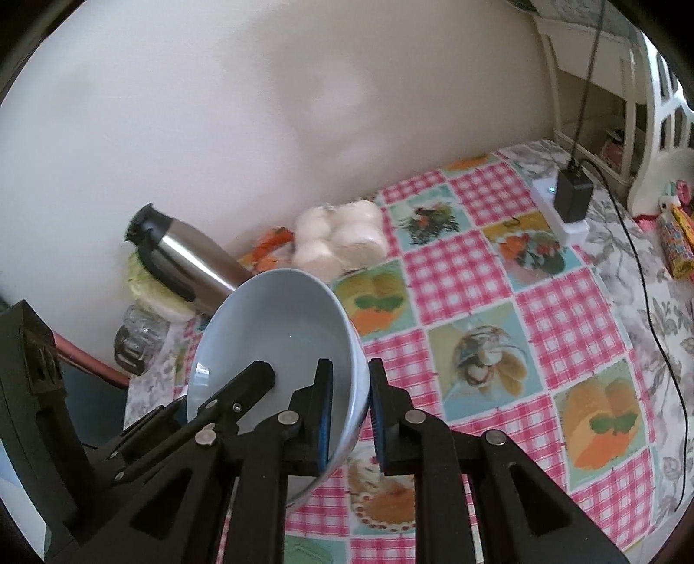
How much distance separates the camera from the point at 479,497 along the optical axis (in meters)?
0.05

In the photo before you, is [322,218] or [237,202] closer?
[322,218]

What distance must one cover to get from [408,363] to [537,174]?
1.315 feet

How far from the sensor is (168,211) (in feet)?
1.66

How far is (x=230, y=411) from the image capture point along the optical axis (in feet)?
0.37

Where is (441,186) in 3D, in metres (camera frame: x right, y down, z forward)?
(0.173, -0.199, 0.427)

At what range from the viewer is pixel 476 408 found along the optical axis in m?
0.24

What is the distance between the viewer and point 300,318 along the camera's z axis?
0.15 meters

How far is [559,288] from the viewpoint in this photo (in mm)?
254

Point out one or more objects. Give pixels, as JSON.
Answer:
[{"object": "plugged adapter", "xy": [568, 200]}]

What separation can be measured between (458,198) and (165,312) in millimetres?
640

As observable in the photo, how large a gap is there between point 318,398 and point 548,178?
0.46 metres

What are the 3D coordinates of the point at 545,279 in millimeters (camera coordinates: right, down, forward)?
(255, -24, 269)

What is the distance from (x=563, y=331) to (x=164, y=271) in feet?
1.81

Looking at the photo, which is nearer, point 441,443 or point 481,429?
point 441,443

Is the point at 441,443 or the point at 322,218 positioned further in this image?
the point at 322,218

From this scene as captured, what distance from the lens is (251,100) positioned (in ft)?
1.17

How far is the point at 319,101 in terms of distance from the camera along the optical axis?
0.38 meters
